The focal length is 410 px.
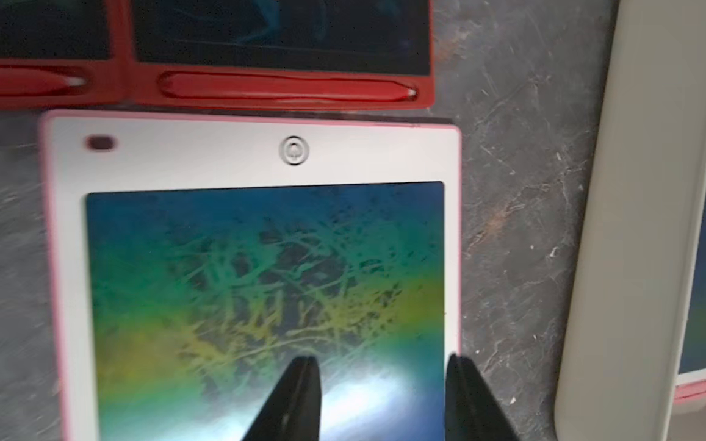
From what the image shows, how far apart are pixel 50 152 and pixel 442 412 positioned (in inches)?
8.78

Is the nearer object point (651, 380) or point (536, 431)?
point (651, 380)

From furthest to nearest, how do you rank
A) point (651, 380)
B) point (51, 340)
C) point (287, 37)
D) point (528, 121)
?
point (528, 121)
point (651, 380)
point (287, 37)
point (51, 340)

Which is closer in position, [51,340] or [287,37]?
[51,340]

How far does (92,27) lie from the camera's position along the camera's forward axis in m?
0.165

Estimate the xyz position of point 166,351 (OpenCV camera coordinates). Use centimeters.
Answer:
(-7.8, 5.2, 17.8)

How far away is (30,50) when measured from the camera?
0.516ft

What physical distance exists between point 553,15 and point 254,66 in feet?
0.700

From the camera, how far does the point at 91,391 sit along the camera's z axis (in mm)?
168

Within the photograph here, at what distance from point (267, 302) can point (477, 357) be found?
0.442ft

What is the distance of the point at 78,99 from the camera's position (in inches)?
6.44

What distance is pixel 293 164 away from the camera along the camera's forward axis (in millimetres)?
199

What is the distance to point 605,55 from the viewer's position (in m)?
0.296

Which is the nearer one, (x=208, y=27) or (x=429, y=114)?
(x=208, y=27)

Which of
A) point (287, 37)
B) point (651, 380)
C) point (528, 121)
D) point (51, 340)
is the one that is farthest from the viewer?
point (528, 121)

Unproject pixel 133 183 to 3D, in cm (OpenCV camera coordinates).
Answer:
(-9.0, -1.5, 17.2)

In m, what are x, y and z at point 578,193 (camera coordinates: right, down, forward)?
(0.162, -0.018, 0.286)

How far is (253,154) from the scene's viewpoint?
19.1cm

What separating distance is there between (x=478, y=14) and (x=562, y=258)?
0.163 m

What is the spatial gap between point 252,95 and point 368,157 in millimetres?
64

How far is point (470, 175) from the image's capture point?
24.6cm

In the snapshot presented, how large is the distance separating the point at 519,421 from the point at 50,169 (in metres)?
0.283

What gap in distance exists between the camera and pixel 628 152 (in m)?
0.256
